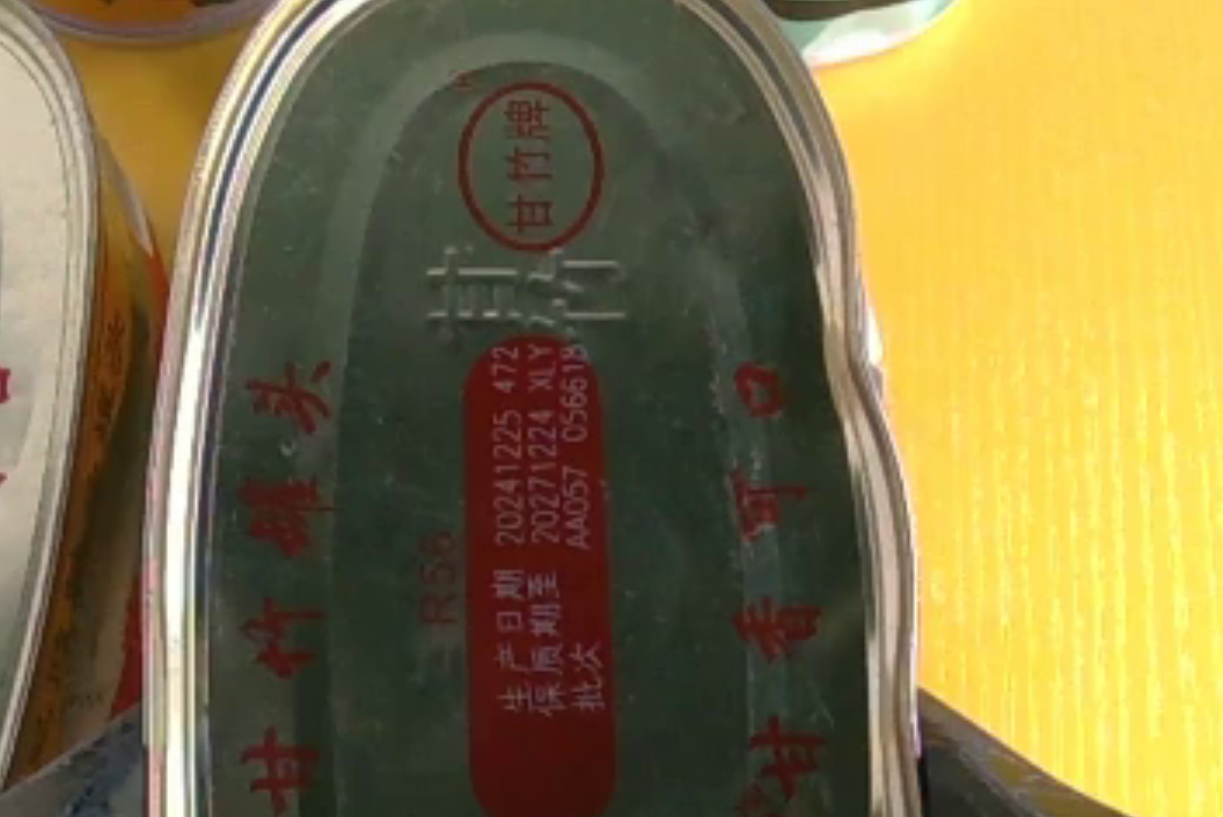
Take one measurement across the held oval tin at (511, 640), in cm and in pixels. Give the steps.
True size ≈ 7.1 cm
Edge pixels: (162, 650), (912, 630)
Apparent size = sqrt((912 - 162)^2 + (650 - 630)^2) = 750 px
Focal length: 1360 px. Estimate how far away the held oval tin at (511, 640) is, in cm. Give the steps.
Distance from the camera = focal length * true size / apparent size = 1360 * 7.1 / 750 = 12.9 cm
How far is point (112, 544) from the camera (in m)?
0.161
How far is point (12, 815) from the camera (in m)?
0.103
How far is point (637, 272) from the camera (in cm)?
14.5
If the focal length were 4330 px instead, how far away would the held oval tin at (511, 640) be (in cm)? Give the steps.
Distance from the camera = focal length * true size / apparent size = 4330 * 7.1 / 750 = 41.0 cm
